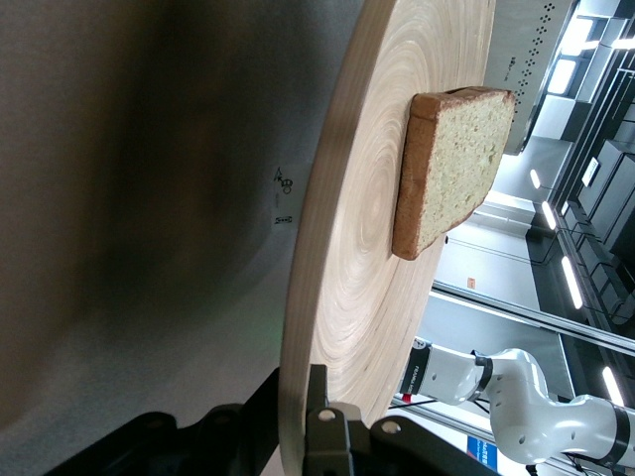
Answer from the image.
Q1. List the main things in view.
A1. bread slice, round wooden board, black gripper, white robot arm, ceiling lights

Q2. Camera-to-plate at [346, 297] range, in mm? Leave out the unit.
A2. 174

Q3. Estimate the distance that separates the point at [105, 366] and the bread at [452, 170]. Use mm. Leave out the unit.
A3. 172

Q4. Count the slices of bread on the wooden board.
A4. one

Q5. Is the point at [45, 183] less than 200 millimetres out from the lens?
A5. yes

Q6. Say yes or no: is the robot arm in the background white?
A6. yes

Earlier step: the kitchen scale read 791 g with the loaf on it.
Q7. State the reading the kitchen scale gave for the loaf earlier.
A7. The kitchen scale read 791 g.

